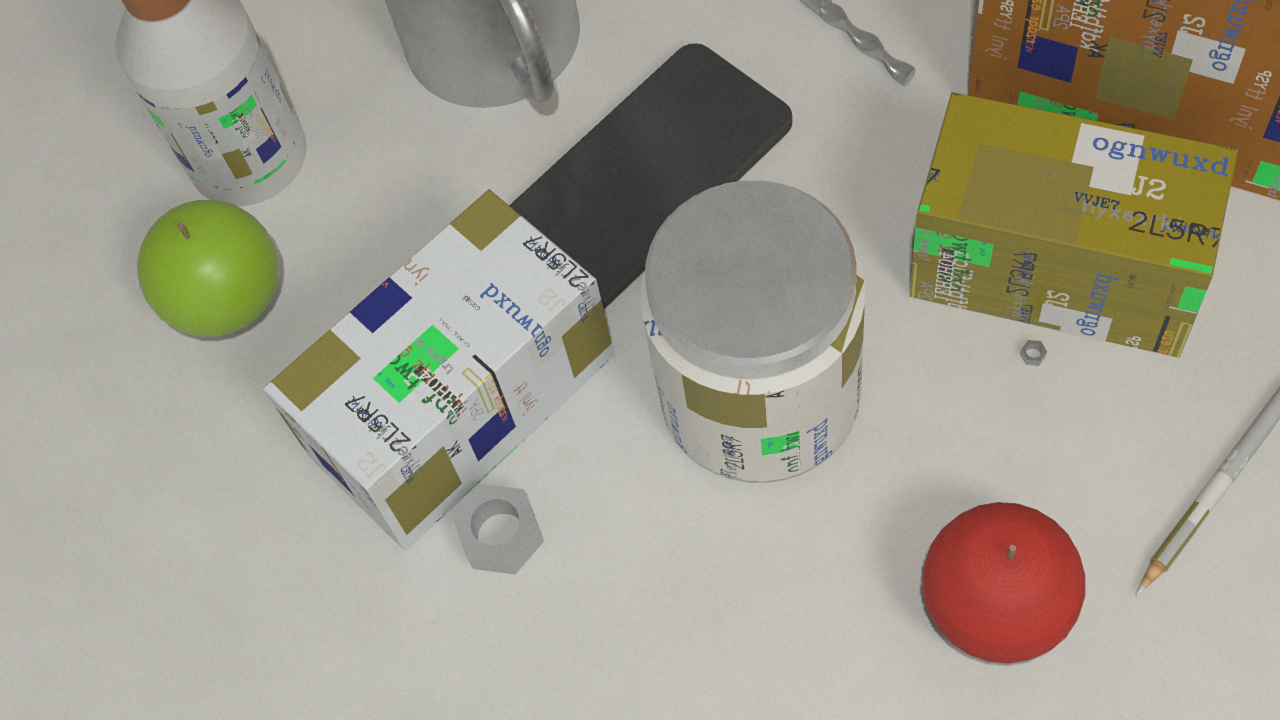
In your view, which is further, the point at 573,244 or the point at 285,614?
the point at 573,244

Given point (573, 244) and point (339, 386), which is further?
point (573, 244)

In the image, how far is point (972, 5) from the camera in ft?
2.749

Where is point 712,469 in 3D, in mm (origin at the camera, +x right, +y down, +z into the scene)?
(31, 46, 736)

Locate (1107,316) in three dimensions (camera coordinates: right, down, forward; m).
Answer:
(0.197, -0.018, 0.733)

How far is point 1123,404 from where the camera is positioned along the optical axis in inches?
29.11

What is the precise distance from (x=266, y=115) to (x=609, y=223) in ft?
0.532

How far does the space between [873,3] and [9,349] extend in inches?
17.30

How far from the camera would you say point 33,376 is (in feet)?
2.616

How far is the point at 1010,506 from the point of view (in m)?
0.674

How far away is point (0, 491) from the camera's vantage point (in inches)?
30.43

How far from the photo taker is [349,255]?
81.0 cm

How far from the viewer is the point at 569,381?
0.755m

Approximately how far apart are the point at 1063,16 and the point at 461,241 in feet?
0.878

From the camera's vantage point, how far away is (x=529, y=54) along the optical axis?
0.757 m

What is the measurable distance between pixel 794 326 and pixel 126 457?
12.53 inches

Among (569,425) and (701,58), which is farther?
(701,58)
